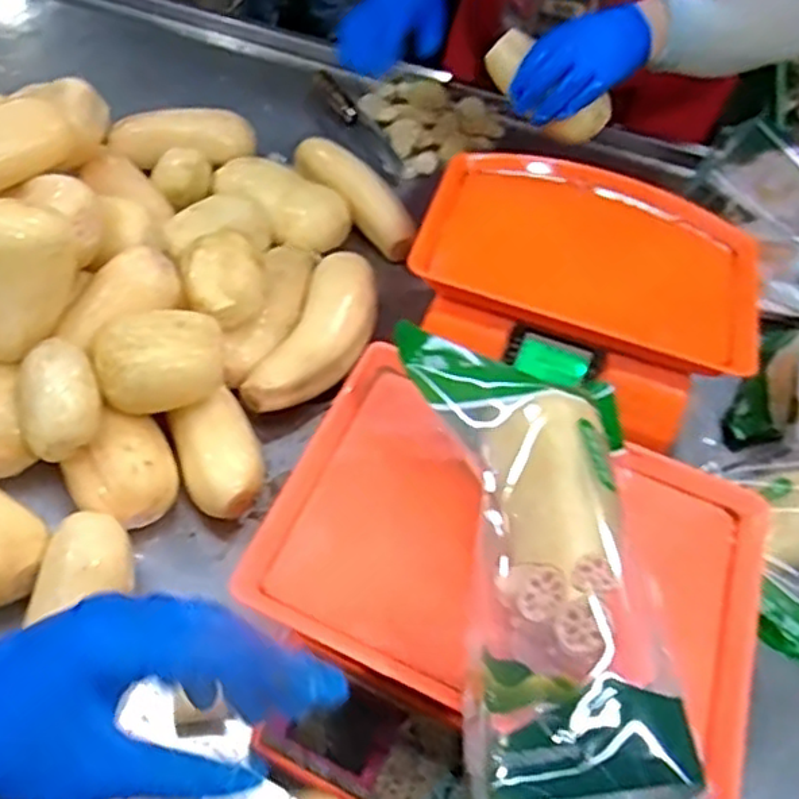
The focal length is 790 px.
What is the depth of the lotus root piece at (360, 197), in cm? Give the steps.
Edges: (305, 139), (411, 245)
Physical span ~ 16.2 cm
Span in the image = sqrt((411 - 305)**2 + (245 - 139)**2) = 150 px
Depth = focal length * physical span / span in the image = 790 * 16.2 / 150 = 85.3 cm
